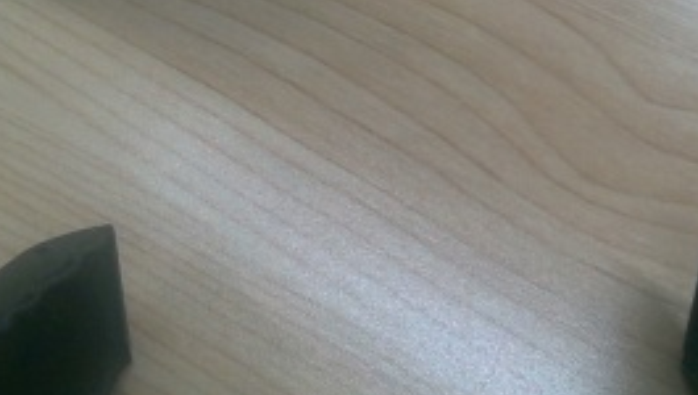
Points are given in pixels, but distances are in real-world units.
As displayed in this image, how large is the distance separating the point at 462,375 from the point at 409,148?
0.147ft

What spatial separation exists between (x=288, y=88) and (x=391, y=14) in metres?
0.031

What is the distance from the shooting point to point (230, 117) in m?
0.119

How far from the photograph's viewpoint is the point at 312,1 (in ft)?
0.437

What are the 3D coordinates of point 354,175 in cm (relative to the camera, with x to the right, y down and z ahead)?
(0.1, -0.4, 11.2)

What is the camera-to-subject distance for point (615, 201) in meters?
0.108

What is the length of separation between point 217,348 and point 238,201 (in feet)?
0.092

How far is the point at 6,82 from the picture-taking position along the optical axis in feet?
0.405

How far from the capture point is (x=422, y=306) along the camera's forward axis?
0.100 m

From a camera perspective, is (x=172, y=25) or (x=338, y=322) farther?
(x=172, y=25)

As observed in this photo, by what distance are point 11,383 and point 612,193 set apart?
4.00 inches

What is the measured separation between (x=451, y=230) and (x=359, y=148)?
25 mm

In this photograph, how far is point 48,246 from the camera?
78 millimetres

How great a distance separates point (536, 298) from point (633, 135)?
42 millimetres

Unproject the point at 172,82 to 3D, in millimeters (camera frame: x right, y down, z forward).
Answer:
(-38, -24, 123)

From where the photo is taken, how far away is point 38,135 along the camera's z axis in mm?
117

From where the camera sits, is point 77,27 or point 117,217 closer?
point 117,217

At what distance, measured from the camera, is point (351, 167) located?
11.3 centimetres

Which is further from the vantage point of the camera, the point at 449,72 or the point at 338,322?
the point at 449,72

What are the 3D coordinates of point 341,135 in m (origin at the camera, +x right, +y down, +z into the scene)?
(-0.002, -0.012, 0.116)

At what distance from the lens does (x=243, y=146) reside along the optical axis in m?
0.115
